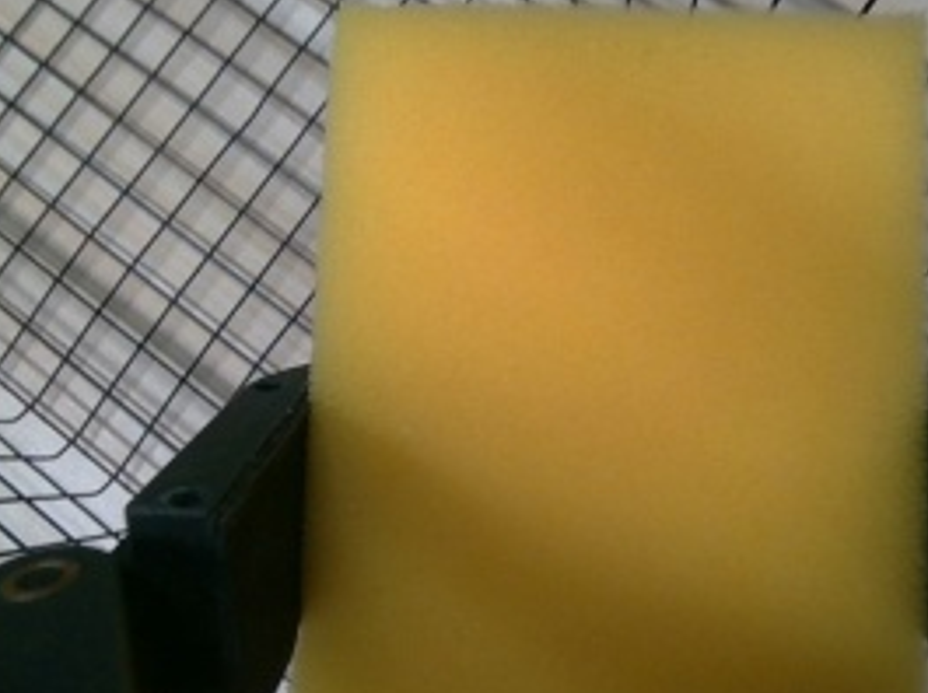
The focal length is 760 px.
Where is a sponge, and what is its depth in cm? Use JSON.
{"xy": [621, 393], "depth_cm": 8.1}
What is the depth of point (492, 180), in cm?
8.3
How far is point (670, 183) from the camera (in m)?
0.082
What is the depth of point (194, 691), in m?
0.068
